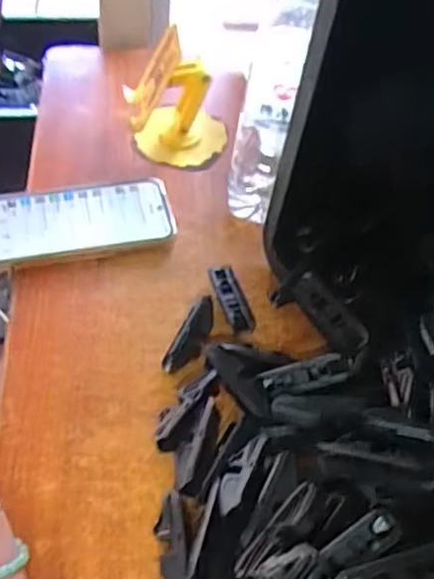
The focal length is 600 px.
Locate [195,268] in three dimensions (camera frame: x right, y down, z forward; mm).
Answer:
(-19, -18, 526)

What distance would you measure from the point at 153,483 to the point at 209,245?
22.7 centimetres

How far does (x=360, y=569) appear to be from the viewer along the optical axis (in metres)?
0.325

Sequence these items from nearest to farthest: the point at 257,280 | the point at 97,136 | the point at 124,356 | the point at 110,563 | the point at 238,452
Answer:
the point at 110,563
the point at 238,452
the point at 124,356
the point at 257,280
the point at 97,136

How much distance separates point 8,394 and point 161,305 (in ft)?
0.467

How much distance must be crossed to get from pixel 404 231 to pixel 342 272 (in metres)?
0.072

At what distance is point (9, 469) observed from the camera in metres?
0.399

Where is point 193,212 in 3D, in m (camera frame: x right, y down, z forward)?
(-0.023, -0.071, 0.575)

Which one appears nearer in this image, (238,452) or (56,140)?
(238,452)

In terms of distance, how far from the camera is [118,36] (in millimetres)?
794

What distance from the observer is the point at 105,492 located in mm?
402

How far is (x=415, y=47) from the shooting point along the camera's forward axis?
0.522m

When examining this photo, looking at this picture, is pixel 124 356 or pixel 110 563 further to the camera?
pixel 124 356

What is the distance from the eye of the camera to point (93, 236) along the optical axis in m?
0.532

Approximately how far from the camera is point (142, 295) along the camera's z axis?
50.4 centimetres

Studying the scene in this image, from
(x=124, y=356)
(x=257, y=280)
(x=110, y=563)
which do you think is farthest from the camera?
(x=257, y=280)

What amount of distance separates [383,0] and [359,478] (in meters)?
0.341

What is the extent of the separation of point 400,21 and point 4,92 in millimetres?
965

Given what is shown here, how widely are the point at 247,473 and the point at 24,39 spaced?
1.142 m

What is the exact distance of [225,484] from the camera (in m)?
0.380

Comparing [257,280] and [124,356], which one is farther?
[257,280]

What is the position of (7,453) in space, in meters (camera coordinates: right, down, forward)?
(-0.148, 0.115, 0.406)

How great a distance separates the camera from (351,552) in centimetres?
34.3
